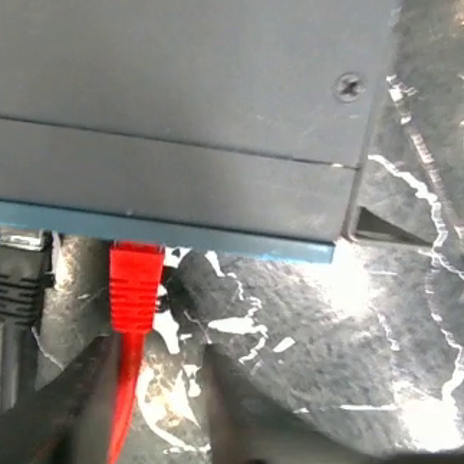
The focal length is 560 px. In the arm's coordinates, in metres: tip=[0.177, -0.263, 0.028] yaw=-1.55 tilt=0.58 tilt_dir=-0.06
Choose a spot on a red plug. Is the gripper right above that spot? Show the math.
Red plug: at (135, 265)
Spot straight below the gripper: (159, 330)
Gap right in the picture: about -0.006 m
Gap up in the picture: about 0.025 m
Picture right, in the arm's axes = (cos(yaw), sin(yaw)) = (cos(-1.55), sin(-1.55)) = (0.021, -1.000)
Picture up, in the arm's axes = (-sin(yaw), cos(yaw)) = (1.000, 0.021)
Move = gap right * picture right + gap up * picture up = -0.006 * (0.021, -1.000) + 0.025 * (1.000, 0.021) = (0.025, 0.007) m
New position = tip + move = (0.177, -0.263) + (0.025, 0.007) = (0.202, -0.256) m
Length of the move = sqrt(0.025^2 + 0.007^2) = 0.026 m
Lined up (within 0.02 m)? 0.026 >= 0.02, so no
